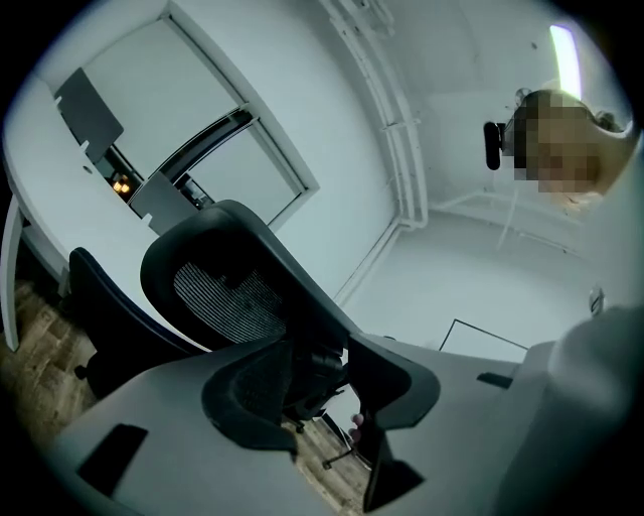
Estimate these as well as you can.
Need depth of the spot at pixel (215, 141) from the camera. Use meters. Estimated at 0.759 m.
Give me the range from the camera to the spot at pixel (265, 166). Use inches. I'd say 40.6 in.
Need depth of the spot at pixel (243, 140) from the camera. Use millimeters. Maybe 864 mm.
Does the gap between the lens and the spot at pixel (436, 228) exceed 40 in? yes
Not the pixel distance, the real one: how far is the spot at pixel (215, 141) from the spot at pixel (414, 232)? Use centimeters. roughly 257.2 cm
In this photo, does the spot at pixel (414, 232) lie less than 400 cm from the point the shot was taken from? yes
